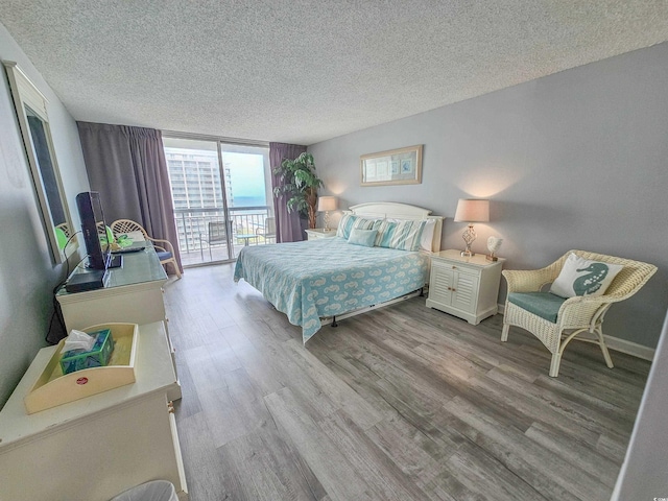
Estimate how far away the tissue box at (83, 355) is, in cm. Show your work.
Opposite edges: (60, 358), (114, 345)
Actual span ≈ 21.0 cm
Span in the image = sqrt((114 - 60)^2 + (358 - 345)^2) = 56 px
Focal length ≈ 260 px
Depth = focal length * actual span / span in the image = 260 * 21.0 / 56 = 97.5 cm
